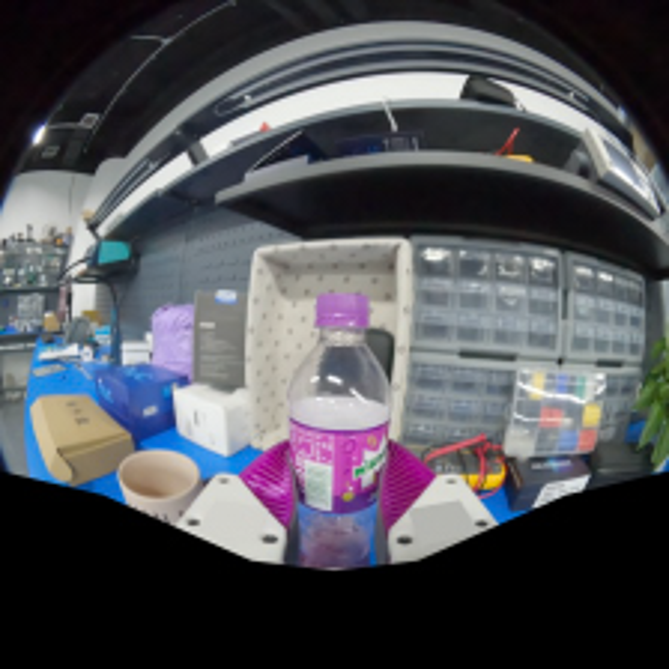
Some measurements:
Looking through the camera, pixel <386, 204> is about 0.419 m away.
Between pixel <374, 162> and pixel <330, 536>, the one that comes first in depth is pixel <330, 536>.
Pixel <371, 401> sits 0.113 m from the camera.
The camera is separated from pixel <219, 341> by 0.475 m.
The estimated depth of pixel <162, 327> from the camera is 0.532 m.
